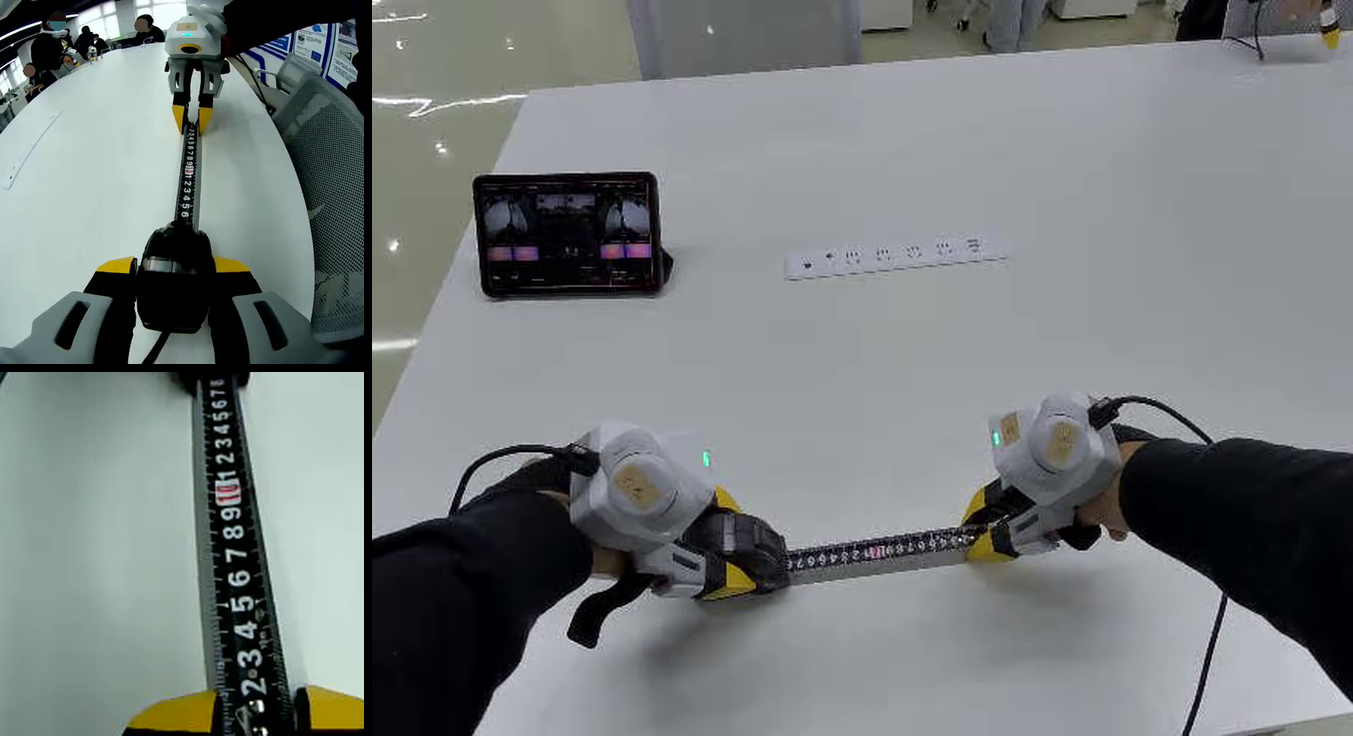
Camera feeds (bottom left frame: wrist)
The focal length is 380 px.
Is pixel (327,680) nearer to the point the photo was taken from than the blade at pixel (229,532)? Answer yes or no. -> Yes
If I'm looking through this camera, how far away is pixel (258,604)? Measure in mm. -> 135mm or so.
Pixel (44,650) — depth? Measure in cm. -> Pixel (44,650) sits about 16.0cm away.
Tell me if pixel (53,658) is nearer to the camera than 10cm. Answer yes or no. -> No
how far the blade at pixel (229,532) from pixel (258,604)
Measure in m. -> Best guess: 0.033m.
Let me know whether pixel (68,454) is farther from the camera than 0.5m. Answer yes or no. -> No
